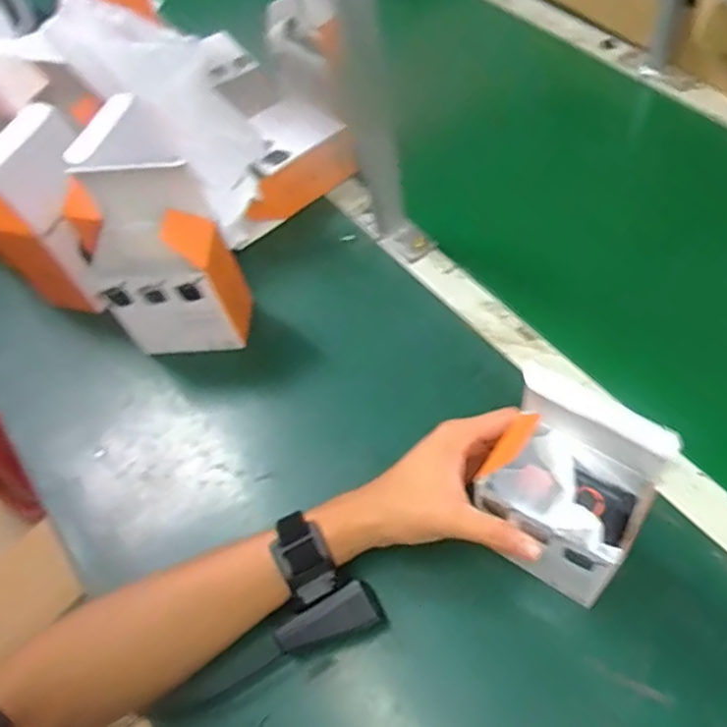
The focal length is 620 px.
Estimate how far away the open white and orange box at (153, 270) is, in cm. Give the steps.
Opposite edges: (161, 164), (161, 355)
True size ~ 16.7 cm
Size in the image = 355 - 164 = 191 px
Depth = focal length * true size / size in the image = 620 * 16.7 / 191 = 54.2 cm
